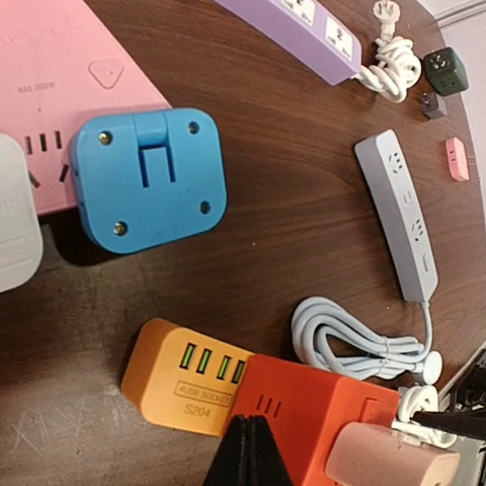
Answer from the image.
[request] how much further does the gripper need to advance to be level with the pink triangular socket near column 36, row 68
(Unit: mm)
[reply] 65 mm
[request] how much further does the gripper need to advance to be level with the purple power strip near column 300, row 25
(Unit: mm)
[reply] 212 mm
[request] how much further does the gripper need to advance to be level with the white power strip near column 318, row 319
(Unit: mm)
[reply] 129 mm
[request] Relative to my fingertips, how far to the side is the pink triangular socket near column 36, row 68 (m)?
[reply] 0.086 m left
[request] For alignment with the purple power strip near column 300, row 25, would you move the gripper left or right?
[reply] Right
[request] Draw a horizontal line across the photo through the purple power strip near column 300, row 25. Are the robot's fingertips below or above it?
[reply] Below
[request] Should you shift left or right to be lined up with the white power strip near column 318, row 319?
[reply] Right
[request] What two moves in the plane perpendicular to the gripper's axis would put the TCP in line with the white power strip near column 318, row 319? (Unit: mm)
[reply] 49 mm right and 51 mm down
